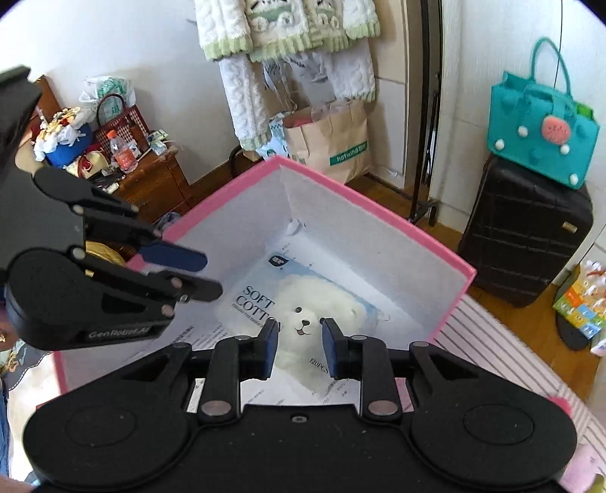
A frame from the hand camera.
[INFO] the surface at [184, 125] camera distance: 46 inches
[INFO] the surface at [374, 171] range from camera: 51 inches
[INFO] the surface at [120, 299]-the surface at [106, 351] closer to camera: the surface at [120, 299]
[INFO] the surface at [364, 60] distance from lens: 32 inches
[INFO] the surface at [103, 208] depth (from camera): 6 inches
